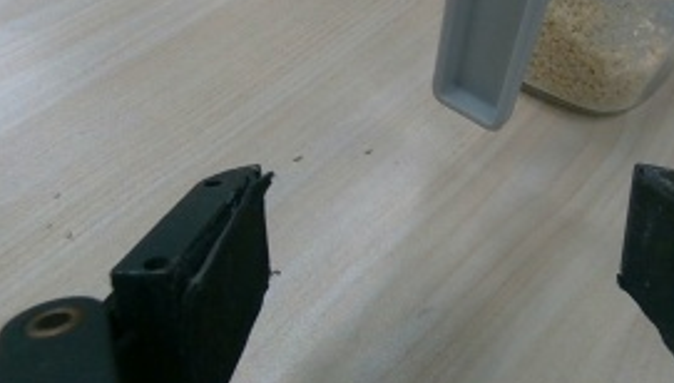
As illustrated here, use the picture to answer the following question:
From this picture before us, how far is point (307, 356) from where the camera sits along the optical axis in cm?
13.2

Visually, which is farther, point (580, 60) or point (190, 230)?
point (580, 60)

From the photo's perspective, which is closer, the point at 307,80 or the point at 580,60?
the point at 580,60

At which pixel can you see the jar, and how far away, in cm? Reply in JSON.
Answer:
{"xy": [608, 21], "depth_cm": 13.3}

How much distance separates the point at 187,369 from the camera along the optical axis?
0.227 ft

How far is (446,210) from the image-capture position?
0.492ft

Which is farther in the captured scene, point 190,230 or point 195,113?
point 195,113

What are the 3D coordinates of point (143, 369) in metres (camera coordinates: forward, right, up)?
(0.070, -0.023, -0.022)

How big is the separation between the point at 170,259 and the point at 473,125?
118mm

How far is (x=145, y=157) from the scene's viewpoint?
16.7 cm

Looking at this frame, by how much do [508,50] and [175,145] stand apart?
0.102 m

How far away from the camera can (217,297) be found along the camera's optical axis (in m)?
0.077

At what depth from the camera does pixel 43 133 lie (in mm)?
175

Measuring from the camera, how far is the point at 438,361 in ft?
0.421

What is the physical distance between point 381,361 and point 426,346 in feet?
0.037

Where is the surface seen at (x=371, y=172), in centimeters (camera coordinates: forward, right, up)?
(15.9, 1.1, 0.6)

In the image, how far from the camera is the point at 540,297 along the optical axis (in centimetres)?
13.5

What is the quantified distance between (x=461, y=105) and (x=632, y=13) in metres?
0.051
